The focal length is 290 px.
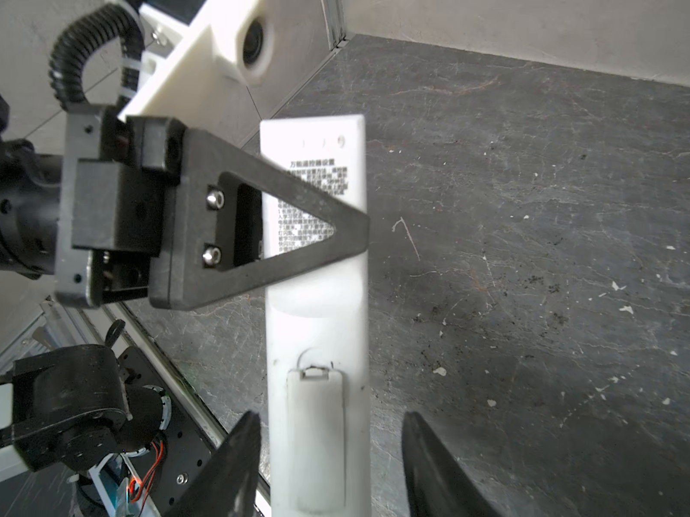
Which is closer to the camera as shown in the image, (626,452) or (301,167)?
(301,167)

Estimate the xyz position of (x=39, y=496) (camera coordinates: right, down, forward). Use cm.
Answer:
(-36.0, 26.3, 32.2)

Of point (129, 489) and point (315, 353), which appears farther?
point (129, 489)

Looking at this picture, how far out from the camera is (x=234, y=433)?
0.08 m

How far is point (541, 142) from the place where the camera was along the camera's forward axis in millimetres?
428

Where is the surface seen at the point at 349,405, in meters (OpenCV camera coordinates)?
(0.001, 0.062, 0.131)

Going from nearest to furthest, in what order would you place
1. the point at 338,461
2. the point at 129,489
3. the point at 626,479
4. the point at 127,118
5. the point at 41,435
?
the point at 127,118 < the point at 338,461 < the point at 41,435 < the point at 626,479 < the point at 129,489

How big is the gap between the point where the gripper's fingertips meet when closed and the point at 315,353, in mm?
39

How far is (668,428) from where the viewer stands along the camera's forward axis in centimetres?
26.3

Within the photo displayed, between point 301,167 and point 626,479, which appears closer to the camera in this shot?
point 301,167

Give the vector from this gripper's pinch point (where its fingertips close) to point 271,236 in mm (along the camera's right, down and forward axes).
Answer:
(-28, -60, 36)

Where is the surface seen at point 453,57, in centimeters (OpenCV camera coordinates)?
(20.4, -35.6, 55.8)

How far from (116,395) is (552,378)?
16.33 inches

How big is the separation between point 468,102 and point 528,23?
0.16 metres

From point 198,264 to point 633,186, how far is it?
0.49 metres

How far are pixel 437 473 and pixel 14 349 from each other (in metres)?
0.66

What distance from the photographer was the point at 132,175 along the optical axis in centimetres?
9.5

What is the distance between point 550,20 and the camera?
484mm

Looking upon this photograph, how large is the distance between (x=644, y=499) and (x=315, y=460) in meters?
0.30

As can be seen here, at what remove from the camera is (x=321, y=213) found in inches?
4.76

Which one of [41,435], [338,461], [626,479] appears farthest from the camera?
[626,479]

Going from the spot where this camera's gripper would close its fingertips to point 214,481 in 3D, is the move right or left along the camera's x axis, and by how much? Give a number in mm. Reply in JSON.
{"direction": "left", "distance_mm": 24}

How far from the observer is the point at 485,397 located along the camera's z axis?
0.30 meters

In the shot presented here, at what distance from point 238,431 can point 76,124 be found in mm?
105

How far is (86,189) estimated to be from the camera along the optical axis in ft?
0.29

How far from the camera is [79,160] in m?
0.09

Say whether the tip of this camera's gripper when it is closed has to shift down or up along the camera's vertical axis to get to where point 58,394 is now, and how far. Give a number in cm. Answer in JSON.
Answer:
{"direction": "down", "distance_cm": 5.4}
